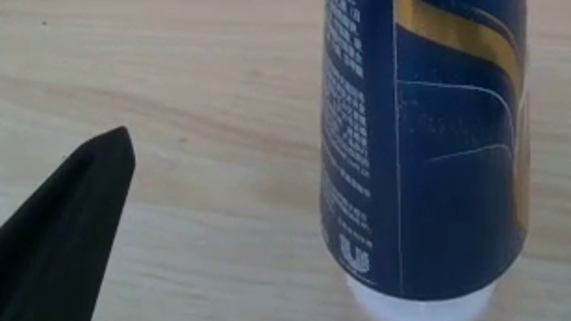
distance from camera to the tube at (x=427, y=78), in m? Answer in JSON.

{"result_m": 0.104}

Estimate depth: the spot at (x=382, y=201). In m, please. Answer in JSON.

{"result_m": 0.126}

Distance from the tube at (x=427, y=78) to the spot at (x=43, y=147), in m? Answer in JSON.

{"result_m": 0.212}

